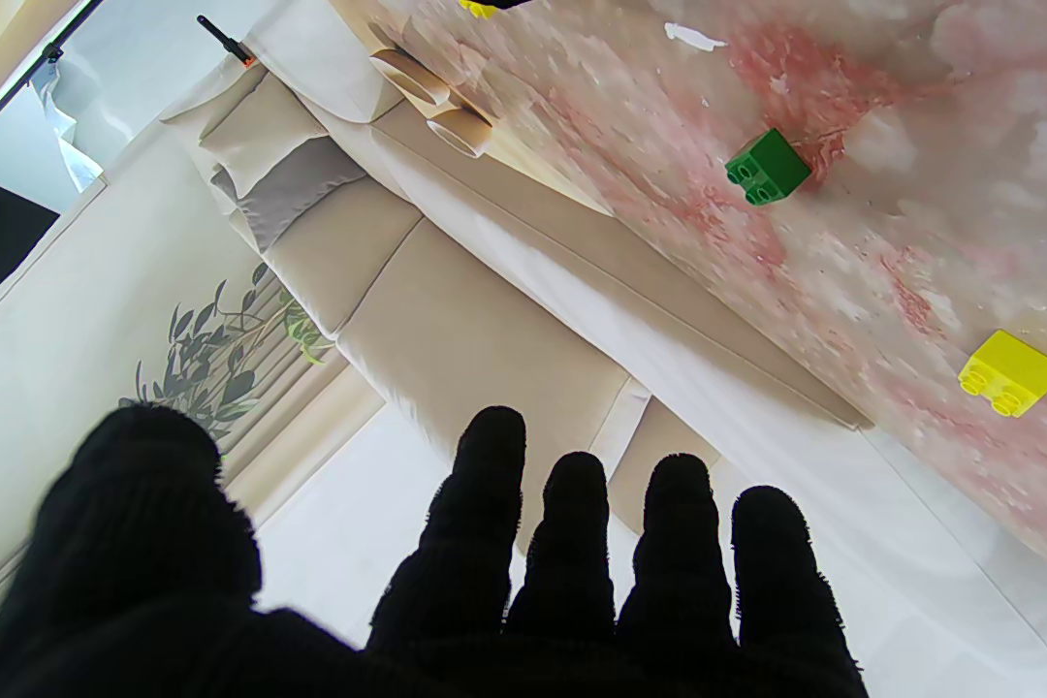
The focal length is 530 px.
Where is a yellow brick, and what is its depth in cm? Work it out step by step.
Location: (1011, 372)
Opposite edges: (991, 406), (1032, 346)
Size in the image = √((1032 - 991)² + (406 - 346)²) = 73 px
Physical size ≈ 3.5 cm
Depth = focal length × physical size / size in the image = 530 × 3.5 / 73 = 25.4 cm
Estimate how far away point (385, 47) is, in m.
0.875
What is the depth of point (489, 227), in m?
0.671
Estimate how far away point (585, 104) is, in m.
0.422
